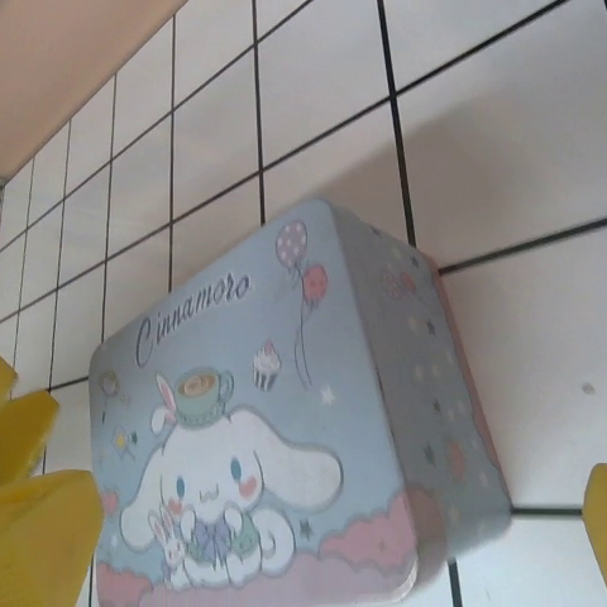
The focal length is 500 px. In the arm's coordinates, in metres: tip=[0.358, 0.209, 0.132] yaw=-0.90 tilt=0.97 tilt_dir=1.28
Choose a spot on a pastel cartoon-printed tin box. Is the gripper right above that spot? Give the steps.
Pastel cartoon-printed tin box: at (295, 454)
Going straight down, the gripper lands at: (551, 469)
Offset right in the picture ~ -0.055 m
Offset up in the picture ~ 0.006 m
Picture right, in the arm's axes = (cos(yaw), sin(yaw)) = (cos(-0.90), sin(-0.90)) = (0.622, -0.783)
Picture up, in the arm's axes = (-sin(yaw), cos(yaw)) = (0.783, 0.622)
Move = offset right * picture right + offset up * picture up = -0.055 * (0.622, -0.783) + 0.006 * (0.783, 0.622) = (-0.030, 0.047) m
Goal = tip + move = (0.358, 0.209) + (-0.030, 0.047) = (0.328, 0.256) m
Distance to move = sqrt((-0.030)**2 + 0.047**2) = 0.056 m
Lined up (within 0.02 m)? 0.056 >= 0.02, so no
